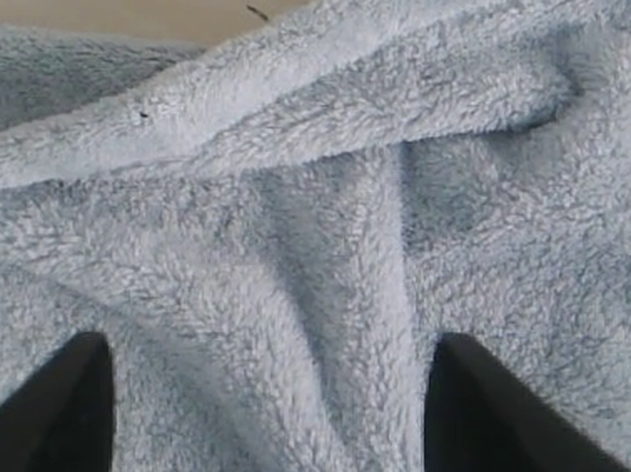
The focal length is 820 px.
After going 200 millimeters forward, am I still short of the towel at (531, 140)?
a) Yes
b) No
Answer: b
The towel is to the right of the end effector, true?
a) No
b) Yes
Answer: b
